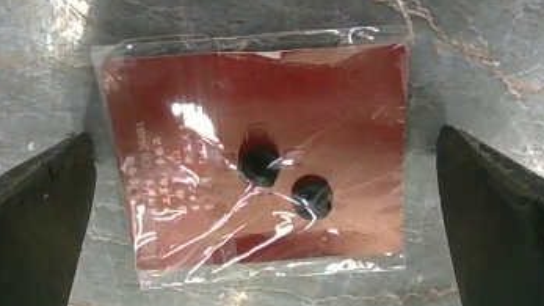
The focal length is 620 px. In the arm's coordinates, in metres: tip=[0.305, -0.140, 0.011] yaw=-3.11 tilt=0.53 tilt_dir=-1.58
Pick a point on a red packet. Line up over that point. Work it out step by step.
Red packet: at (259, 156)
Where the gripper would land: (261, 148)
Error right in the picture ≈ 0.000 m
Error up in the picture ≈ -0.002 m
Picture right, in the arm's axes = (cos(yaw), sin(yaw)) = (cos(-3.11), sin(-3.11)) = (-1.000, -0.032)
Picture up, in the arm's axes = (-sin(yaw), cos(yaw)) = (0.032, -1.000)
Move = error right × picture right + error up × picture up = 0.000 × (-1.000, -0.032) + (-0.002) × (0.032, -1.000) = (0.000, 0.002) m
Goal = tip + move = (0.305, -0.140) + (0.000, 0.002) = (0.305, -0.138) m
Distance to move = √(0.000² + 0.002²) = 0.002 m
Lined up before moving (within 0.02 m)? 0.002 < 0.02, so yes
